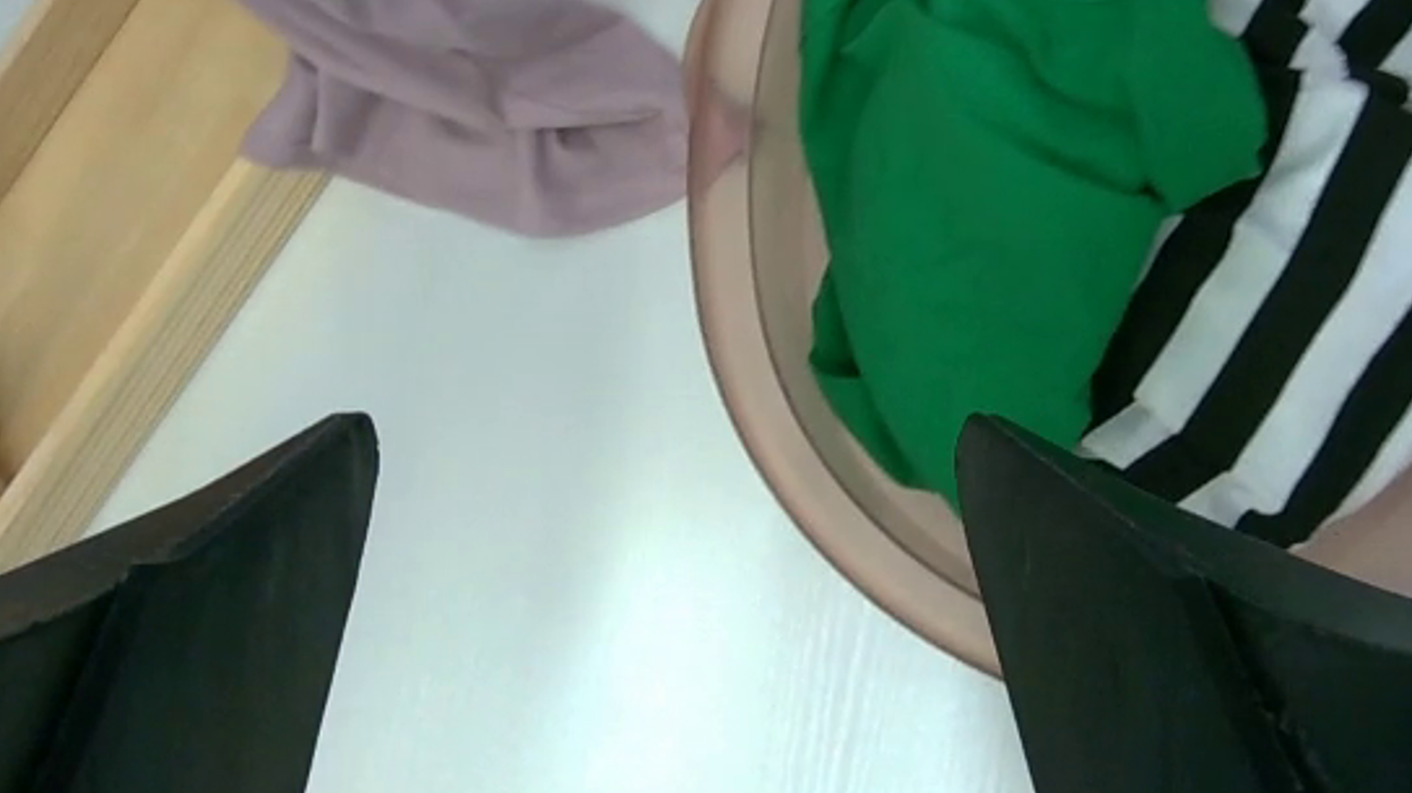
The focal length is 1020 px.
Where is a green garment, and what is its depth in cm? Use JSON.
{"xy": [1025, 89], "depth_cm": 34.7}
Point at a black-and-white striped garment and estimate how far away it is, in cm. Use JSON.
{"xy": [1309, 328], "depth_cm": 32.7}
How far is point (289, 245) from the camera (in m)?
0.60
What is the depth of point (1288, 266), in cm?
32.8
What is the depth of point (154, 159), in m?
0.64
